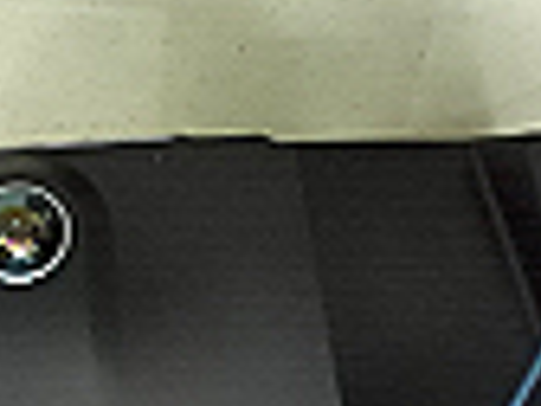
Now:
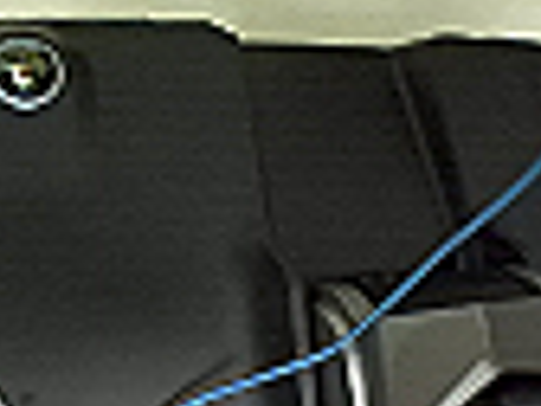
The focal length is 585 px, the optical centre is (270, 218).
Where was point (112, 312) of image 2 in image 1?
out of view
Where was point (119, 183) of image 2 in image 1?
[150, 372]
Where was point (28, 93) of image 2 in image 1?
[25, 259]
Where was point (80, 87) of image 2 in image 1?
[93, 239]
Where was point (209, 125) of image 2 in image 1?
[263, 276]
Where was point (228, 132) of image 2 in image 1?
[288, 283]
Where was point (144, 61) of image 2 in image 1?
[176, 193]
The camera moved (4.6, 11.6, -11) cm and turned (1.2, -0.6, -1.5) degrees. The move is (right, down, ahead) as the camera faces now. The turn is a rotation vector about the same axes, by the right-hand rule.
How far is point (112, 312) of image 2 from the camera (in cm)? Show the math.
Same point in image 1: out of view, so can't triangulate
Depth ≈ 40.4 cm
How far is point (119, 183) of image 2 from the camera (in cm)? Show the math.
Same point in image 1: (150, 372)
Lens distortion: small
Without the rotation = (150, 372) rotated by (-1.2, 0.6, 1.5) degrees = (152, 382)
Parallax in y = 382 − 183 = 199 px
Pixels from centre = 382 − 218 = 164 px
Depth = (focal length × move down − pixels from centre × move ahead) ÷ parallax = (585 × 11.6 − 164 × (-11)) ÷ 199 = (6786 − (-1804)) ÷ 199 = 8590 ÷ 199 = 43.2 cm
